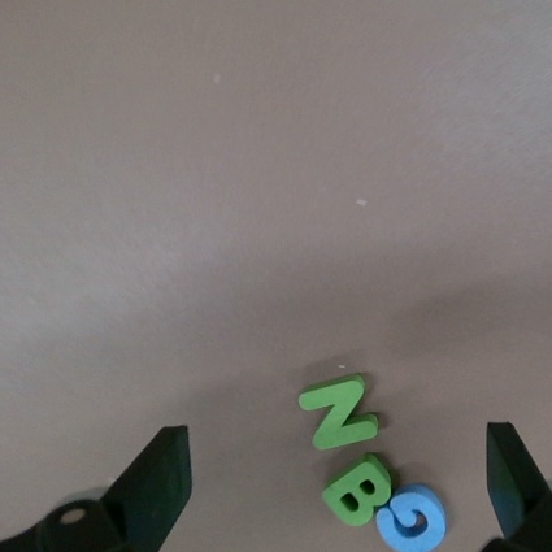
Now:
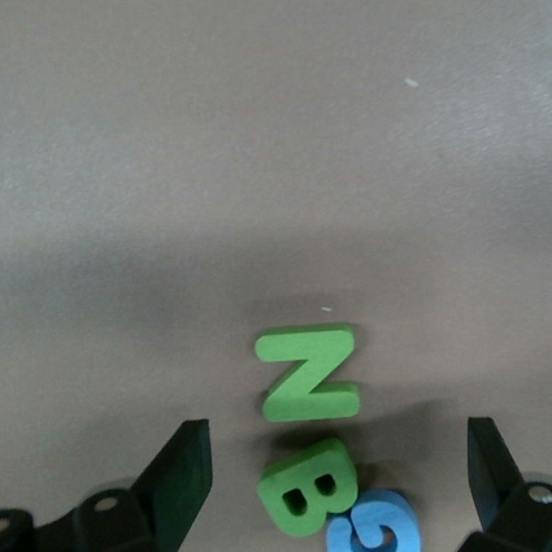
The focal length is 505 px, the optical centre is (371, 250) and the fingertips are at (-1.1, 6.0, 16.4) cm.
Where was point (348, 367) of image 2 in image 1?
[366, 403]
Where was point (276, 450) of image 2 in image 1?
[330, 468]
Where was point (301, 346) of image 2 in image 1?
[328, 395]
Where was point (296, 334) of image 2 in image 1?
[324, 388]
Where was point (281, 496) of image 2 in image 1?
[339, 499]
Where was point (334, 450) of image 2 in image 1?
[368, 461]
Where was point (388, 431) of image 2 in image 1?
[410, 442]
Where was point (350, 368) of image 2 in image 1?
[368, 403]
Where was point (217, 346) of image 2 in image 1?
[275, 405]
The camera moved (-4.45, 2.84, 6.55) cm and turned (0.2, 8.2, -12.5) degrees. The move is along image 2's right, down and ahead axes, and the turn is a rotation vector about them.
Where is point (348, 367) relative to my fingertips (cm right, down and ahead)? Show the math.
Same point in image 1: (366, 403)
Lens distortion: small
With the camera's turn undone = (366, 403) rotated by (-0.2, -8.2, 12.5) degrees = (260, 395)
Disparity in x = 260 - 348 = -88 px
Pixels from centre = 260 - 371 = -111 px
Depth = (focal length · move right - pixels from centre · move ahead) / disparity = (505 · (-4.45) - (-111) · 6.55) / (-88) = (-2247.25 - (-727.05)) / (-88) = -1520.2 / (-88) = 17.3 cm
Right of the camera = (x - centre x) · depth / focal length = (348 - 371) · 17.3 / 505 = -0.8 cm
Down from the camera = (y - centre y) · depth / focal length = (367 - 250) · 17.3 / 505 = 4.0 cm
Offset = (right, down, depth) - fingertips = (-0.8, 4.0, 17.3) - (-1.1, 6.0, 16.4) = (0.3, -2.0, 0.9) cm
Between the fingers? no
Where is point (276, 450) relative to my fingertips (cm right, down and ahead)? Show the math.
Same point in image 1: (330, 468)
Lens distortion: small
With the camera's turn undone = (330, 468) rotated by (-0.2, -8.2, 12.5) degrees = (208, 454)
Disparity in x = 208 - 276 = -68 px
Pixels from centre = 208 - 371 = -163 px
Depth = (focal length · move right - pixels from centre · move ahead) / disparity = (505 · (-4.45) - (-163) · 6.55) / (-68) = (-2247.25 - (-1067.65)) / (-68) = -1179.6 / (-68) = 17.3 cm
Right of the camera = (x - centre x) · depth / focal length = (276 - 371) · 17.3 / 505 = -3.3 cm
Down from the camera = (y - centre y) · depth / focal length = (450 - 250) · 17.3 / 505 = 6.9 cm
Offset = (right, down, depth) - fingertips = (-3.3, 6.9, 17.3) - (-1.1, 6.0, 16.4) = (-2.2, 0.9, 0.9) cm
Between the fingers? maybe
